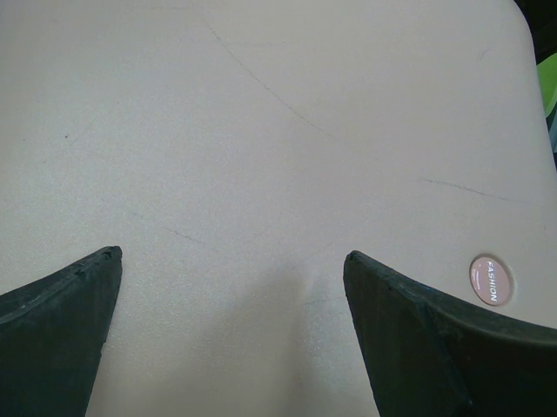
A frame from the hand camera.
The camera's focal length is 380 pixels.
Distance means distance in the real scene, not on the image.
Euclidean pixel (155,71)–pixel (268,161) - 0.071 meters
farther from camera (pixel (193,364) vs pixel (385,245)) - Pixel (385,245)
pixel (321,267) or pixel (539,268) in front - Pixel (321,267)
